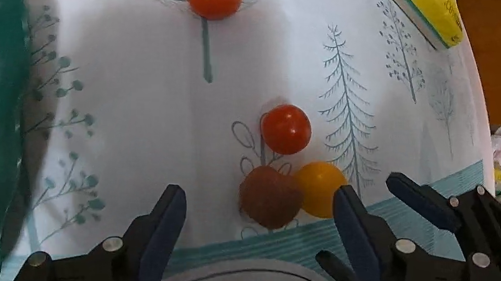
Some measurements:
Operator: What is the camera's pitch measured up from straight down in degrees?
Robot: 29 deg
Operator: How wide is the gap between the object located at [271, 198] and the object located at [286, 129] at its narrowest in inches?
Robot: 0.6 inches
